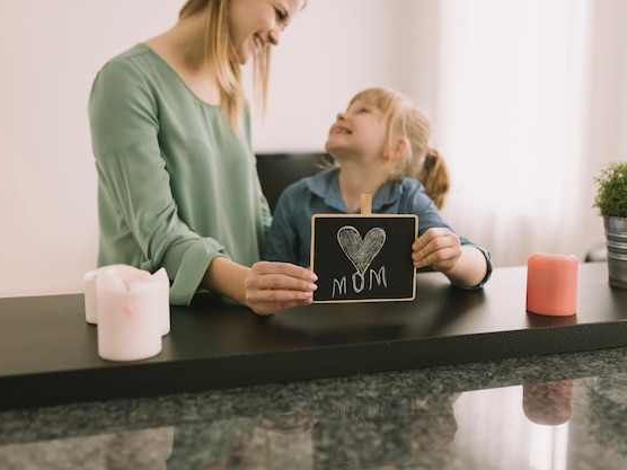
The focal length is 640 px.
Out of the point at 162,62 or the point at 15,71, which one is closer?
the point at 162,62

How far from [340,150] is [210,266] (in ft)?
2.49

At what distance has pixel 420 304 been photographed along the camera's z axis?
1.05 metres

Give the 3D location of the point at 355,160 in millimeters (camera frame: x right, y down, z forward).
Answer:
(117, -206, 1759)

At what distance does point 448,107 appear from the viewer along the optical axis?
130 inches

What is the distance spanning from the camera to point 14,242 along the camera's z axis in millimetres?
2869

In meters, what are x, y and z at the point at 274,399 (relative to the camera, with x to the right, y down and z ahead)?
(-0.05, 0.19, 0.74)

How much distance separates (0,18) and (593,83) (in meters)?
2.56

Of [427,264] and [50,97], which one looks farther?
[50,97]

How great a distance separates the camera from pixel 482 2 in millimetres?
3088

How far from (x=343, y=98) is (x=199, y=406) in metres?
2.73

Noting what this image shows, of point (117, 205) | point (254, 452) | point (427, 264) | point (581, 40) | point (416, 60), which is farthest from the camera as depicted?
point (416, 60)

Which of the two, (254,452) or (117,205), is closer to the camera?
(254,452)

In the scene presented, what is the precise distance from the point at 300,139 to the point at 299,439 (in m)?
2.65

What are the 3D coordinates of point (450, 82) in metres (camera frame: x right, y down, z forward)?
(0.71, -0.78, 3.26)

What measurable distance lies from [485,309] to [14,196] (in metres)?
2.44

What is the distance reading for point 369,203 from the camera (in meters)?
0.98

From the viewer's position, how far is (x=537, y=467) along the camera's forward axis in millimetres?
591

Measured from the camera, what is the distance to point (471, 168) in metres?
3.24

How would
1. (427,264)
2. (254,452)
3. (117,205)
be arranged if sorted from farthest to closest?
(117,205) > (427,264) > (254,452)

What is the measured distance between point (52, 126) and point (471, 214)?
2067 millimetres

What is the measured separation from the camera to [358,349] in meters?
0.81

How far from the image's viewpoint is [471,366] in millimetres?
860
